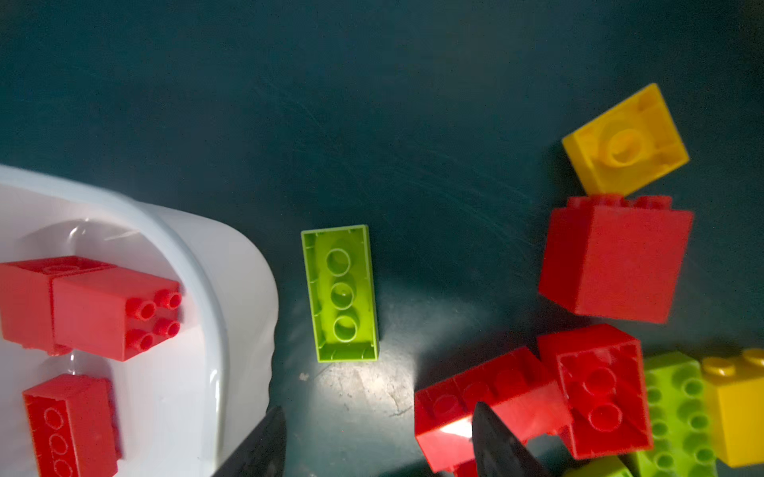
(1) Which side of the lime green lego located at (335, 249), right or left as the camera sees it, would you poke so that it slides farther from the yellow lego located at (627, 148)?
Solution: right
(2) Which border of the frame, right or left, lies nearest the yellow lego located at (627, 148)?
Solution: right
